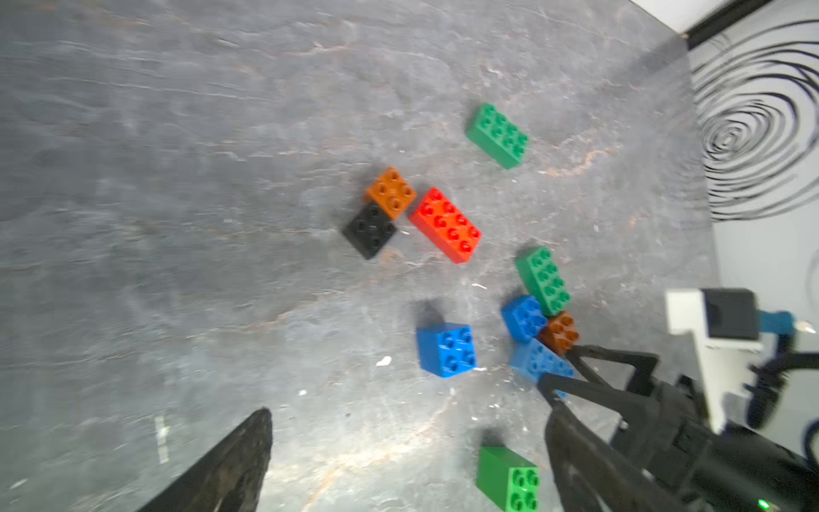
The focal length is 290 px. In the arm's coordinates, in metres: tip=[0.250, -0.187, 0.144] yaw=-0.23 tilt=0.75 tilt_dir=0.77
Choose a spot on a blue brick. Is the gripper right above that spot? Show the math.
Blue brick: pixel (445, 342)
Going straight down, the gripper lands at: (325, 354)
Gap right in the picture ~ 0.080 m
Gap up in the picture ~ 0.008 m
Picture right, in the arm's axes = (cos(yaw), sin(yaw)) = (cos(-0.23), sin(-0.23)) = (0.974, -0.228)
Picture up, in the arm's axes = (-sin(yaw), cos(yaw)) = (0.228, 0.974)
Move = gap right * picture right + gap up * picture up = 0.080 * (0.974, -0.228) + 0.008 * (0.228, 0.974) = (0.080, -0.010) m
New position = tip + move = (0.250, -0.187) + (0.080, -0.010) = (0.330, -0.197) m
Length of the move = sqrt(0.080**2 + (-0.010)**2) = 0.081 m
Lined up (within 0.02 m)? 0.081 >= 0.02, so no
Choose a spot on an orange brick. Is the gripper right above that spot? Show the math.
Orange brick: pixel (390, 193)
Going straight down, the gripper lands at: (325, 354)
Gap right in the picture ~ 0.045 m
Gap up in the picture ~ 0.119 m
Picture right, in the arm's axes = (cos(yaw), sin(yaw)) = (cos(-0.23), sin(-0.23)) = (0.974, -0.228)
Picture up, in the arm's axes = (-sin(yaw), cos(yaw)) = (0.228, 0.974)
Move = gap right * picture right + gap up * picture up = 0.045 * (0.974, -0.228) + 0.119 * (0.228, 0.974) = (0.071, 0.106) m
New position = tip + move = (0.250, -0.187) + (0.071, 0.106) = (0.321, -0.081) m
Length of the move = sqrt(0.071**2 + 0.106**2) = 0.128 m
Lined up (within 0.02 m)? 0.128 >= 0.02, so no
